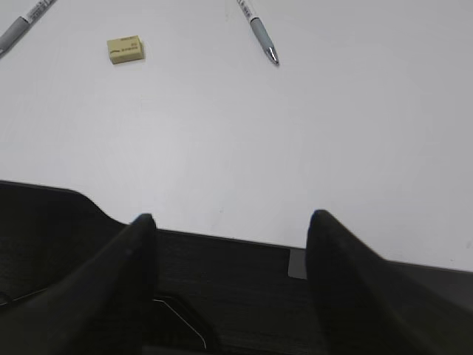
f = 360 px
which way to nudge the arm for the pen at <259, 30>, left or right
right
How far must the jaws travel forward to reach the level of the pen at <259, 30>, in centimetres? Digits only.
29.6
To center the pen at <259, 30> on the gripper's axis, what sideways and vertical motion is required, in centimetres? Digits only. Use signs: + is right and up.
[3.1, 4.3]
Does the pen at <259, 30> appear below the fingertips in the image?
no
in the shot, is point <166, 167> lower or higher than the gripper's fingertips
higher
